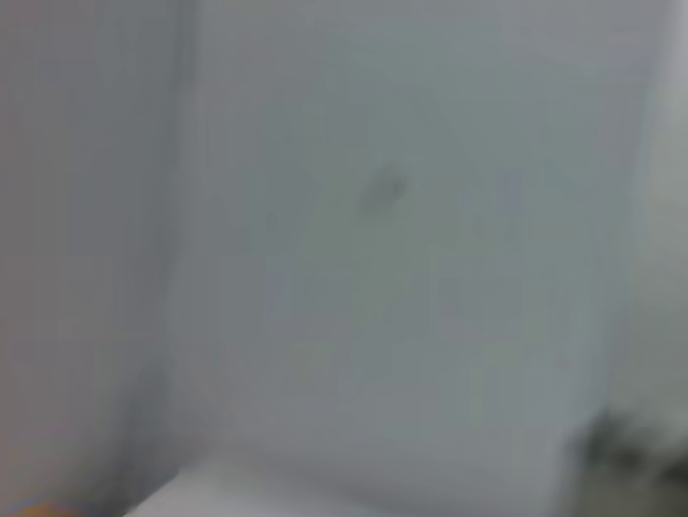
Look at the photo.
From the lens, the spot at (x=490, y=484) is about 0.701 m away.
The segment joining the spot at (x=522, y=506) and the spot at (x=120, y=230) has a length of 0.403 m.
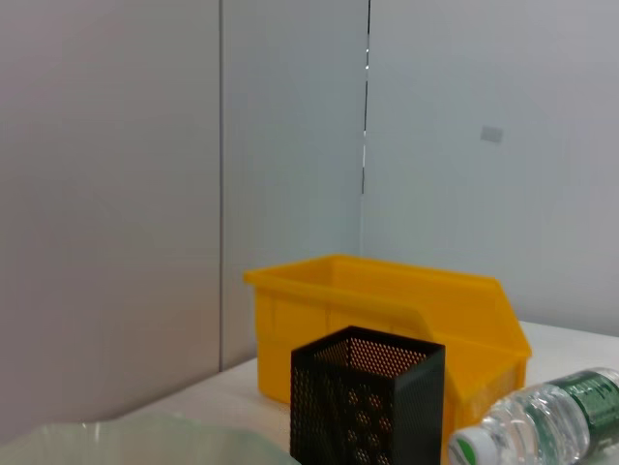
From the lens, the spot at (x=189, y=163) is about 0.552 m away.
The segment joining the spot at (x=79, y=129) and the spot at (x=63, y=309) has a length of 0.137 m.
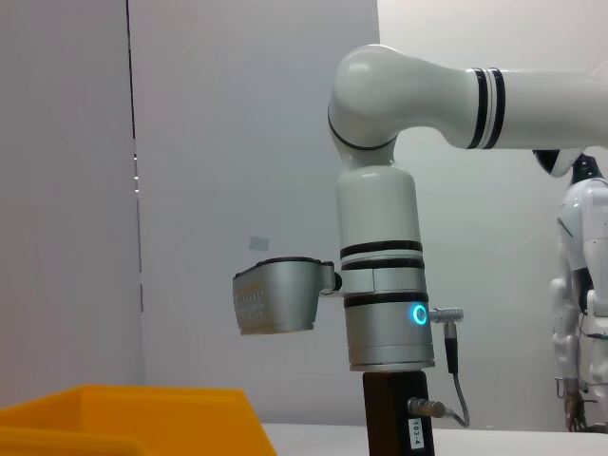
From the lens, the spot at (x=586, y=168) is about 1.928 m away.
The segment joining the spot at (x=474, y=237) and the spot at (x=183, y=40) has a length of 1.828 m.
